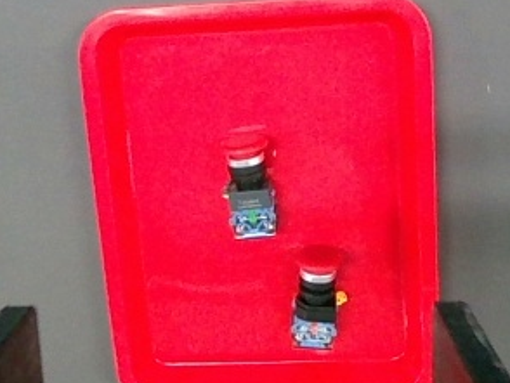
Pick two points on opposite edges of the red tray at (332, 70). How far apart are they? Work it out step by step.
Physical size ~ 26.8 cm
Edge pixels: (97, 208), (434, 196)
Size in the image = sqrt((434 - 97)**2 + (208 - 196)**2) = 337 px
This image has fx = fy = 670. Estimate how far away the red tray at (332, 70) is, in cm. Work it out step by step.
Distance = focal length * physical size / size in the image = 670 * 26.8 / 337 = 53.3 cm
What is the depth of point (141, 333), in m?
0.570
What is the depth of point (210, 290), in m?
0.568
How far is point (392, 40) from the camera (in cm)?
51.8
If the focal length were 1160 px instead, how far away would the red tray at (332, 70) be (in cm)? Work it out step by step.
Distance = focal length * physical size / size in the image = 1160 * 26.8 / 337 = 92.2 cm
